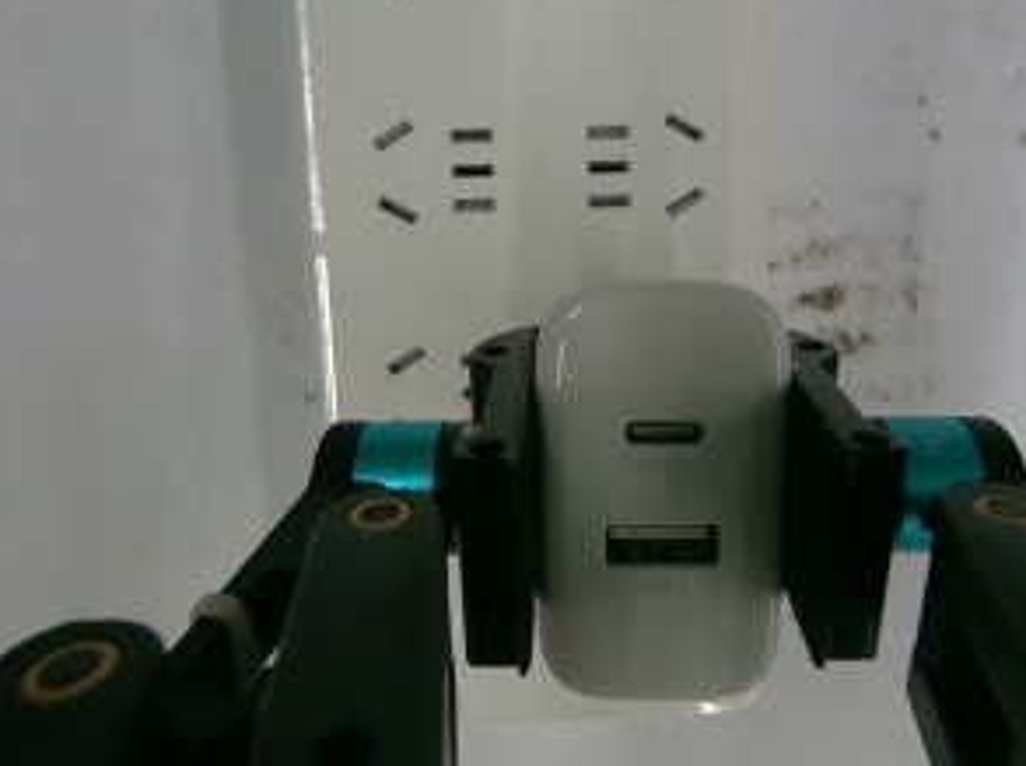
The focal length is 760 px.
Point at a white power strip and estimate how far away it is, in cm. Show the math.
Position in the image: (537, 57)
Edge pixels: (319, 173), (760, 169)
Apparent size = √((760 − 319)² + (173 − 169)²) = 441 px
Physical size ≈ 8.2 cm
Depth = focal length × physical size ÷ apparent size = 760 × 8.2 ÷ 441 = 14.1 cm
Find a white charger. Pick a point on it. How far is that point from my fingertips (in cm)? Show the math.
Where the fingertips would meet: at (626, 403), depth ≈ 11.2 cm
White charger: at (663, 355), depth ≈ 9.0 cm
Forward = object depth − fingertip depth = 9.0 − 11.2 = -2.2 cm
Right of the fingertips ≈ 0.3 cm
Down from the fingertips ≈ -0.7 cm
Total distance = √(forward² + right² + down²) = √((-2.2)² + 0.3² + (-0.7)²) = 2.3 cm
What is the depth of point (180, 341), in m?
0.17
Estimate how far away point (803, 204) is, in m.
0.17
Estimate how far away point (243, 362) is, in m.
0.17
